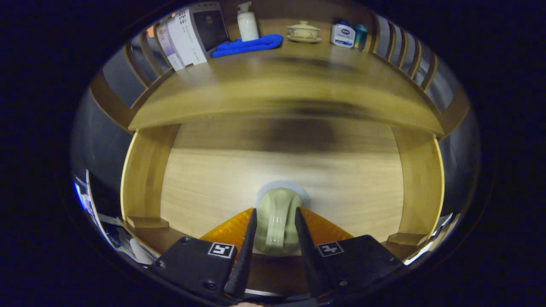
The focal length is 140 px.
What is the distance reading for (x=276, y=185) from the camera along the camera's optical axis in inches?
7.52

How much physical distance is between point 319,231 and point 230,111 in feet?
0.444

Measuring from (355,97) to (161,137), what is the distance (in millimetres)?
331

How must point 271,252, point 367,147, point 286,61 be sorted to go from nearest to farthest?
point 271,252 → point 286,61 → point 367,147

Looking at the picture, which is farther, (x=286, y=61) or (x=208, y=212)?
(x=208, y=212)

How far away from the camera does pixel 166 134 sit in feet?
0.709

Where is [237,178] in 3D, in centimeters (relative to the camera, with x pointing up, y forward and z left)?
(-4.0, 20.1, 6.0)

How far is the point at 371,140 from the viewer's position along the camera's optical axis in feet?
0.683

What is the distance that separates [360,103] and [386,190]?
0.171 metres

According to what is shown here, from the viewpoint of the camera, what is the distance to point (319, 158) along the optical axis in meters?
0.204

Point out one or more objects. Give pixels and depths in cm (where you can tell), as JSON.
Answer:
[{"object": "drawer", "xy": [145, 170]}, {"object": "countertop", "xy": [273, 85], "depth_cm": 12.3}, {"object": "cream lidded cup", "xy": [303, 31]}, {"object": "white bottle", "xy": [247, 23]}, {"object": "blue cloth", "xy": [249, 44]}]

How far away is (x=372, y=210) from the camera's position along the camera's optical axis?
15.8cm

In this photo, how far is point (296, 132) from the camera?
0.748 ft

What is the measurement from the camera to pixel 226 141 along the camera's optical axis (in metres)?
0.232

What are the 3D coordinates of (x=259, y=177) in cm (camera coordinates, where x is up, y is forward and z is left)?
(-3.6, 19.9, 2.5)

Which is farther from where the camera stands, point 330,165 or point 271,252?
point 330,165

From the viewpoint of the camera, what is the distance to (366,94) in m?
0.116

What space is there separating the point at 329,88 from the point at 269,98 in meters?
0.065
